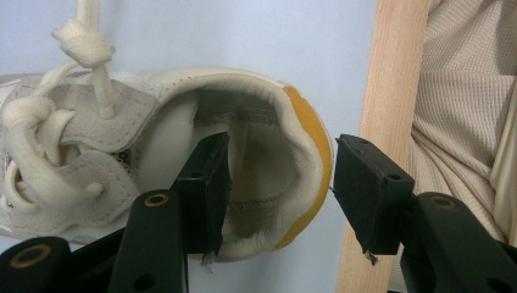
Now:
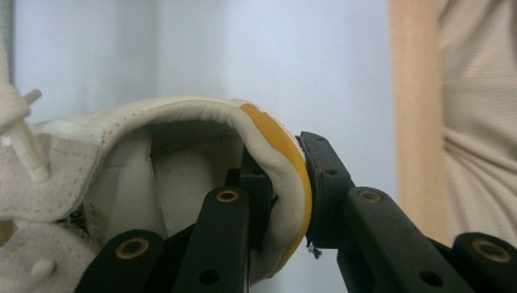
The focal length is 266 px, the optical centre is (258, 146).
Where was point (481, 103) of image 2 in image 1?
[456, 96]
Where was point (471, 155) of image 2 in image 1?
[437, 148]
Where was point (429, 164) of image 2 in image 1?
[394, 139]
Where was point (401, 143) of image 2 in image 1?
[369, 112]
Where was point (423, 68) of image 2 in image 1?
[406, 41]
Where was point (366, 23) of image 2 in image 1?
out of view
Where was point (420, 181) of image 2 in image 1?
hidden
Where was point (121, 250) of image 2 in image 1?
on the gripper
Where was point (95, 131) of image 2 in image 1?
moved
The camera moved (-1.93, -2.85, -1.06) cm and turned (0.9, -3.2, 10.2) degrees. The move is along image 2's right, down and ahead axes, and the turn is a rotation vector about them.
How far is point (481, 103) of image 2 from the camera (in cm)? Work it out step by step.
Same point in image 1: (456, 96)
Lens distortion: small
Corrected for the turn = (456, 96) rotated by (-0.9, 3.2, -10.2) degrees = (467, 61)
Disparity in y = 61 - 103 = -42 px
Pixels from centre = 61 - 146 = -85 px
Depth = (focal length * move down - pixels from centre * move ahead) / disparity = (266 * (-2.85) - (-85) * (-1.06)) / (-42) = (-758.1 - 90.1) / (-42) = -848.2 / (-42) = 20.2 cm
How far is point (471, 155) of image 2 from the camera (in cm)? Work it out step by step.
Same point in image 1: (437, 148)
Lens distortion: small
Corrected for the turn = (437, 148) rotated by (-0.9, 3.2, -10.2) degrees = (457, 118)
Disparity in y = 118 - 155 = -37 px
Pixels from centre = 118 - 146 = -28 px
Depth = (focal length * move down - pixels from centre * move ahead) / disparity = (266 * (-2.85) - (-28) * (-1.06)) / (-37) = (-758.1 - 29.68) / (-37) = -787.78 / (-37) = 21.3 cm
